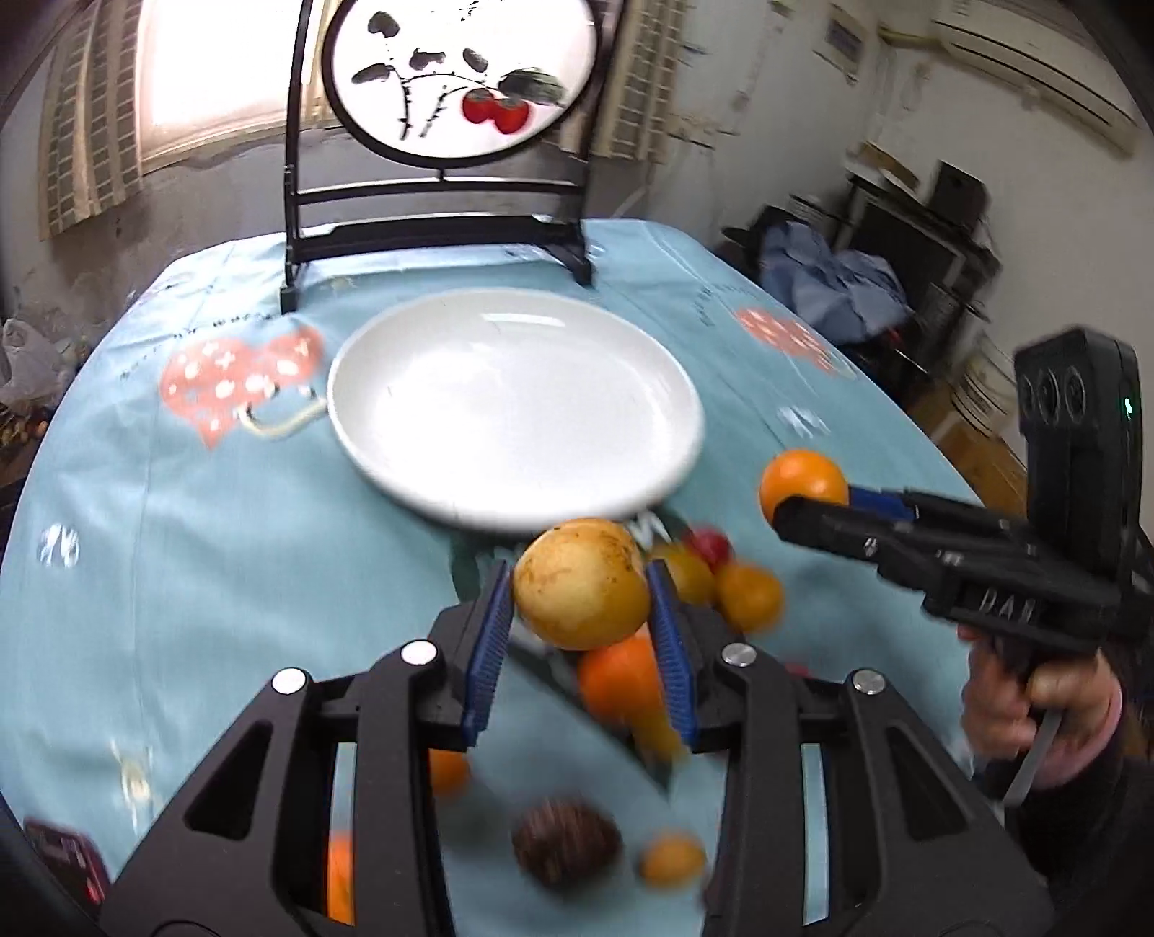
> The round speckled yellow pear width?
That'd be about 3.3 cm.
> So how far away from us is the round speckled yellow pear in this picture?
Depth: 10.4 cm.
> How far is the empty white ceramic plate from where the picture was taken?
The depth is 31.2 cm.
